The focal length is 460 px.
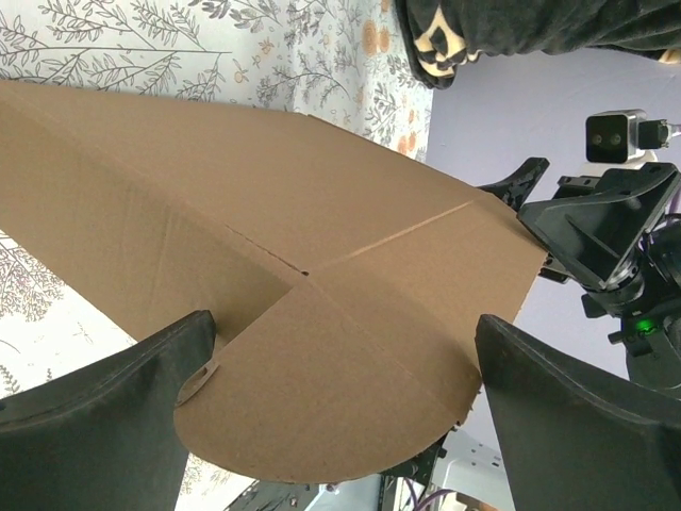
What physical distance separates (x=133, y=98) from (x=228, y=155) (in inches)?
3.19

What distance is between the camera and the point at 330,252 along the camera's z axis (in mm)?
153

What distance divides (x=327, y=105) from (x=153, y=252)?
355mm

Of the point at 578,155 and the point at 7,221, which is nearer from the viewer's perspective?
the point at 7,221

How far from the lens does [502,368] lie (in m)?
0.120

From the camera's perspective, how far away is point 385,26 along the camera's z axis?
554mm

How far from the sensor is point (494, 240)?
259 millimetres

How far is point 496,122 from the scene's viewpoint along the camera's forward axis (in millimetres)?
771

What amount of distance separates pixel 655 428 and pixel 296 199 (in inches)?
6.03

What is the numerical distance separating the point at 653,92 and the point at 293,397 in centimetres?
77.9

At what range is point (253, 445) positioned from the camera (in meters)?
0.111

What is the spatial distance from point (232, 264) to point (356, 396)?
0.185ft

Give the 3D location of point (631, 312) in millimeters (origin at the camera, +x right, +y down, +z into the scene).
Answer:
(263, 52, 402)

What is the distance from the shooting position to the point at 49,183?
18.2cm

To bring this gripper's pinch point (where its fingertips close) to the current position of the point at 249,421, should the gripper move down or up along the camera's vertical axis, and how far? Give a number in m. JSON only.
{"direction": "down", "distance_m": 0.021}

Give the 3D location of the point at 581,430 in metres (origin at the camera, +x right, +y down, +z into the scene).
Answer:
(0.043, 0.031, 0.079)

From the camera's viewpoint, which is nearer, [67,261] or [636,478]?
[636,478]

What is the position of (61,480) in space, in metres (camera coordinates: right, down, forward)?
(-0.043, 0.035, 0.071)

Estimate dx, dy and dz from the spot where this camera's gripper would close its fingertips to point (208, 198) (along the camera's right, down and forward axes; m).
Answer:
(-0.048, -0.040, 0.011)

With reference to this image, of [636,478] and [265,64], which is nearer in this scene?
[636,478]

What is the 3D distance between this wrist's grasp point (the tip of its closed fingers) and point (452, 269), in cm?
6.3

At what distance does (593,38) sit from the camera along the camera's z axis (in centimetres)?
54.7

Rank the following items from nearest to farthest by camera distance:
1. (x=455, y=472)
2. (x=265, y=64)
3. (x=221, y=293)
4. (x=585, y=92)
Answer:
(x=221, y=293), (x=265, y=64), (x=455, y=472), (x=585, y=92)

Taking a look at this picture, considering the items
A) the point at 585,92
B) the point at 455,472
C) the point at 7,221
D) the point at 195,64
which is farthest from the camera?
the point at 585,92

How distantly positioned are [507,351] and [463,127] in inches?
29.30

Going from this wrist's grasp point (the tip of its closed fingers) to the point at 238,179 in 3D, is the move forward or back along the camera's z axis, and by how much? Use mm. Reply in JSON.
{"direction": "forward", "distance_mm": 41}

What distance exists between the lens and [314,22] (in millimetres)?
427
